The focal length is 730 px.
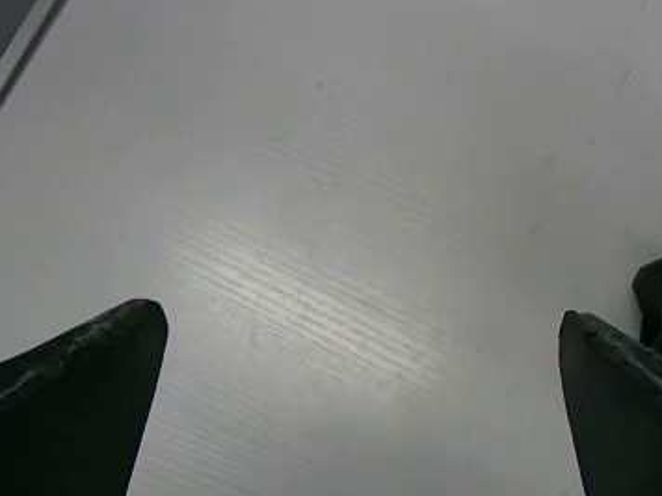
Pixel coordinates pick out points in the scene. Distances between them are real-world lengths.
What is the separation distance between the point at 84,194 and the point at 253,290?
10.4 centimetres

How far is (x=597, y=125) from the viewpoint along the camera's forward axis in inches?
15.46

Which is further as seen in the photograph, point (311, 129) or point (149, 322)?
point (311, 129)

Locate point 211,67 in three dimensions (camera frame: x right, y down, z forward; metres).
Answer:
(-0.065, -0.099, 0.406)

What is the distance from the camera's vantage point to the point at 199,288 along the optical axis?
0.381m

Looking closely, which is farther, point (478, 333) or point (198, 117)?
point (198, 117)

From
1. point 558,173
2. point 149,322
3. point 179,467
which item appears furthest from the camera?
point 558,173

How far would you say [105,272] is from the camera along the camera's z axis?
385 millimetres

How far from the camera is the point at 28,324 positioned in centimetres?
38.0

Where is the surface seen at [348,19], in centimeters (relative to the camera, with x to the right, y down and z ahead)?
(1.0, -12.9, 41.0)

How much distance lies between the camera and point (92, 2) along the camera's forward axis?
416 mm

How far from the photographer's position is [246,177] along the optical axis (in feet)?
1.288

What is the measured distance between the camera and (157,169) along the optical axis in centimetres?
39.5

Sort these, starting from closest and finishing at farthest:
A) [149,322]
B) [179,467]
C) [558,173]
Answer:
1. [149,322]
2. [179,467]
3. [558,173]

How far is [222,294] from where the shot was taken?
14.98 inches

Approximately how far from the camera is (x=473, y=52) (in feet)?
1.323

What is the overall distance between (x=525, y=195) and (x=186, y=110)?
188 millimetres

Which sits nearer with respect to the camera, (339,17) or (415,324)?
(415,324)

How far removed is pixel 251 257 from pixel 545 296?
15.4cm

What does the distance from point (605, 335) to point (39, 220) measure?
336mm

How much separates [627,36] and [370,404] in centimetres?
25.1

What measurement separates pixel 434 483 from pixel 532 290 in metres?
0.110

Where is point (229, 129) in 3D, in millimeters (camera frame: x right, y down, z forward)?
(-54, -64, 398)
